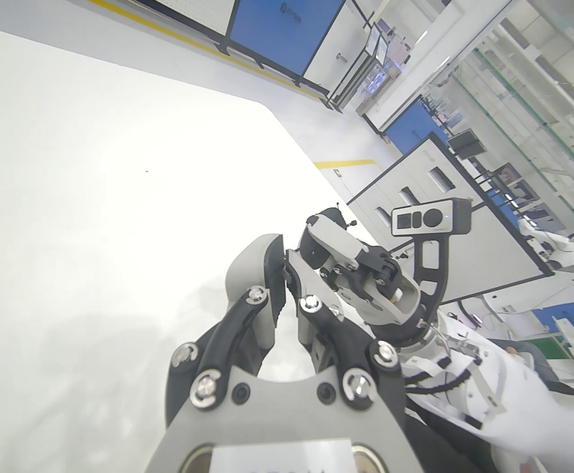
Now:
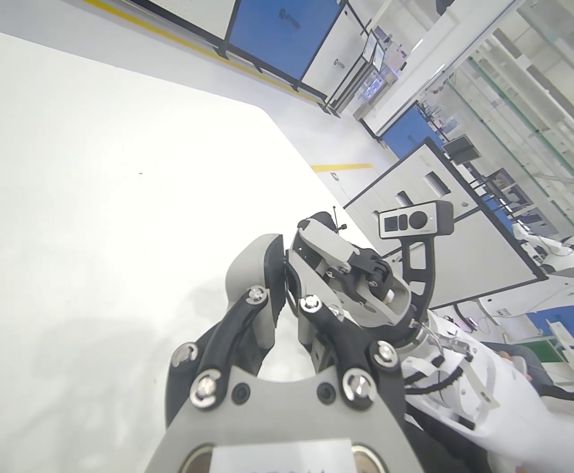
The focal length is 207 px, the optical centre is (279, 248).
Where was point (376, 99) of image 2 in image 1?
[380, 93]
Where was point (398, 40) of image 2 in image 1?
[402, 33]
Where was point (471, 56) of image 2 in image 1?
[476, 48]
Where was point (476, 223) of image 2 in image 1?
[482, 219]
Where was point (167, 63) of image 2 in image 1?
[168, 61]
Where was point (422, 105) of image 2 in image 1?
[426, 99]
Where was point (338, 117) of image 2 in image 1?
[341, 113]
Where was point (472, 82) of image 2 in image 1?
[478, 75]
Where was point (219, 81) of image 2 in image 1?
[221, 77]
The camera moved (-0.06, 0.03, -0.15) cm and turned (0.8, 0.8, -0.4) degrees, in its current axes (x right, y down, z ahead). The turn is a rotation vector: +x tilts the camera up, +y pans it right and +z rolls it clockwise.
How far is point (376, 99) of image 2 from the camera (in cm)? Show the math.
Match in image 1: (380, 93)
Lens distortion: small
With the camera's turn undone = (380, 93) rotated by (-0.8, -0.8, 0.4) degrees = (376, 99)
Parallax in x = 376 - 376 = 0 px, too small to triangulate
Estimated depth ≈ 335.9 cm
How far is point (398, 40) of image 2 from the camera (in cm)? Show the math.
Match in image 1: (402, 33)
Lens distortion: too large to triangulate
Estimated depth ≈ 291.5 cm
